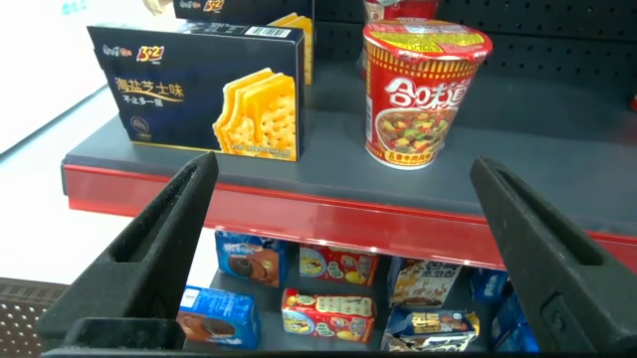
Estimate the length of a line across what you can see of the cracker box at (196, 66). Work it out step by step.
Physical span ≈ 13.0 cm
Endpoints: (190, 148), (200, 22)
Span in the image = √((200 - 190)² + (148 - 22)²) = 126 px
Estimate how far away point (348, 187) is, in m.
0.31
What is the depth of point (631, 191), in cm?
30.4
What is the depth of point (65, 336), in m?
0.06
